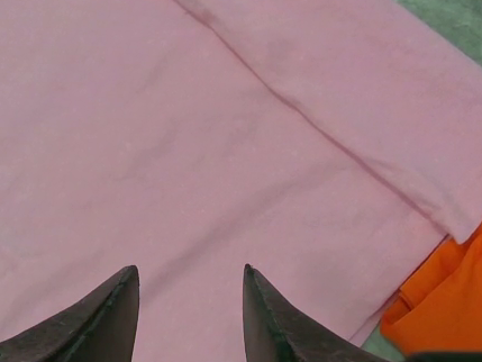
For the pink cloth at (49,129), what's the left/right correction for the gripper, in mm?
100 mm left.
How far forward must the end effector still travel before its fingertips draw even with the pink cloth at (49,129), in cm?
15.5 cm.
